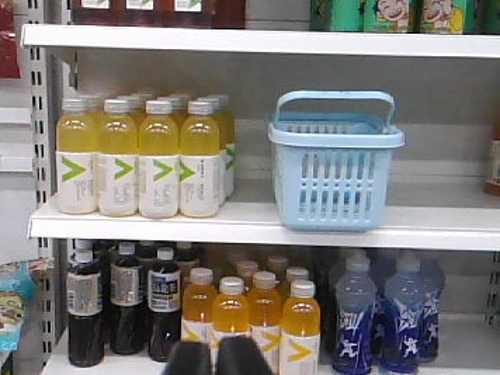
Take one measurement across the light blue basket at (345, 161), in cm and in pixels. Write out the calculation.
Physical span ≈ 17.1 cm
Endpoints: (274, 161), (391, 161)
Span in the image = 391 - 274 = 117 px
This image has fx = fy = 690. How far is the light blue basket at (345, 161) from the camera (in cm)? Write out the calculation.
Depth = focal length * physical span / span in the image = 690 * 17.1 / 117 = 100.8 cm
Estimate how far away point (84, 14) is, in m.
1.05
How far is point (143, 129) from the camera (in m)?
1.07
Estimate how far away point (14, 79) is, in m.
1.38
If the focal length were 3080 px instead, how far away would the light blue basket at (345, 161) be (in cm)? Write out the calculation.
Depth = focal length * physical span / span in the image = 3080 * 17.1 / 117 = 450.2 cm
